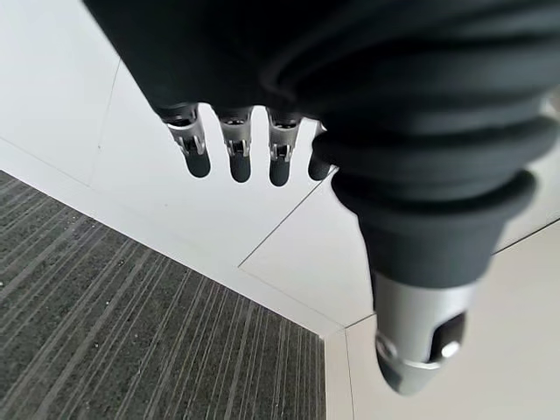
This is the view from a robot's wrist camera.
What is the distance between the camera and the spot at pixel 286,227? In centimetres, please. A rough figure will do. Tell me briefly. Around 60 cm.
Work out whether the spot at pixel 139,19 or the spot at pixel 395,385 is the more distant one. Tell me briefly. It's the spot at pixel 395,385.
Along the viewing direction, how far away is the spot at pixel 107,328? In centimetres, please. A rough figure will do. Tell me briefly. Roughly 53 cm from the viewpoint.
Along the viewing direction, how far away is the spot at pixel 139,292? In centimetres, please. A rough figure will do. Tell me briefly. Close to 61 cm.
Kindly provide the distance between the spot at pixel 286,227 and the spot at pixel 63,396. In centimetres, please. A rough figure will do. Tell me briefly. Roughly 48 cm.
